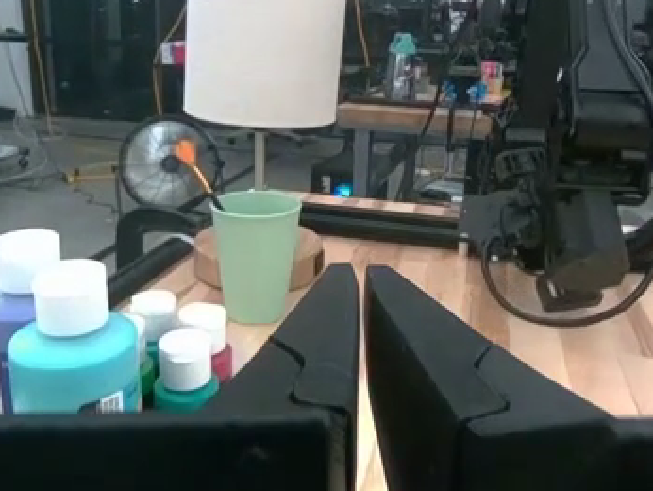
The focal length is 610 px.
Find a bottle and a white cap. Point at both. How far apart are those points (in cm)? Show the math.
Bottle: pixel (74, 357), depth ≈ 23.4 cm
White cap: pixel (70, 284), depth ≈ 23.7 cm
Offset across the image ≈ 2.8 cm
Depth offset = 23.7 − 23.4 = 0.3 cm
Distance = √(offset across the image² + depth offset²) = √(2.8² + 0.3²) = 2.8 cm
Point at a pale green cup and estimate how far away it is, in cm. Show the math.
Pixel: (263, 272)
Opposite edges: (256, 191), (256, 323)
Span in the image = 323 − 191 = 132 px
Actual span ≈ 12.0 cm
Depth = focal length × actual span / span in the image = 610 × 12.0 / 132 = 55.5 cm
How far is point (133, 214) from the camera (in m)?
0.756
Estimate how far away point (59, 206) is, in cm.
361.8
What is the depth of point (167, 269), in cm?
66.5
